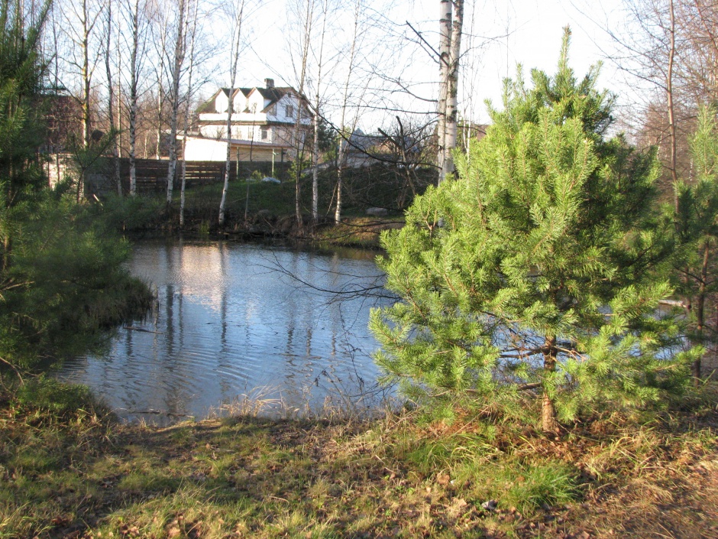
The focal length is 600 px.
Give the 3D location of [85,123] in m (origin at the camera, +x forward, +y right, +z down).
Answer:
(20.77, -9.38, -5.01)

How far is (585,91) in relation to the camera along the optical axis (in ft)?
15.6

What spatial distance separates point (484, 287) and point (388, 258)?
1.55 metres

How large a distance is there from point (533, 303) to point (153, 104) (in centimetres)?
4843

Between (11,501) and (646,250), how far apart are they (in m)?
4.72

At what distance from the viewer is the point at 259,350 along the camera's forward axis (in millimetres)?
10312

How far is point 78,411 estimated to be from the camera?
18.6 ft

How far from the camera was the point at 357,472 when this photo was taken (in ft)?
15.3

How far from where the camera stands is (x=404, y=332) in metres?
4.45

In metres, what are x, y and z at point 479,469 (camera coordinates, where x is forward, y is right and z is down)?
(4.42, 0.88, 1.46)

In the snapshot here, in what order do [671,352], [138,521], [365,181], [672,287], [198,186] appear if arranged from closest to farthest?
1. [138,521]
2. [672,287]
3. [671,352]
4. [365,181]
5. [198,186]

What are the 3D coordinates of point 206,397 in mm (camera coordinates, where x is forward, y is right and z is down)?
(7859, -1981, 1658)

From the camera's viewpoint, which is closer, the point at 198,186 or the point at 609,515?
the point at 609,515

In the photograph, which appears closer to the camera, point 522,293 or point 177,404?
point 522,293

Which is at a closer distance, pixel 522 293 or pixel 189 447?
pixel 522 293

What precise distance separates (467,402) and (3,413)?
4021mm

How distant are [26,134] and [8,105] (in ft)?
0.90

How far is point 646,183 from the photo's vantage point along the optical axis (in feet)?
15.0

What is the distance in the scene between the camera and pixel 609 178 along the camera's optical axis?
445 centimetres

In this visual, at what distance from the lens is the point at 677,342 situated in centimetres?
469

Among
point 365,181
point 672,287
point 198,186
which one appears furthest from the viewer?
point 198,186

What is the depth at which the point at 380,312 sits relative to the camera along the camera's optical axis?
4590 millimetres

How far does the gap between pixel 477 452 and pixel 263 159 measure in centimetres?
4424
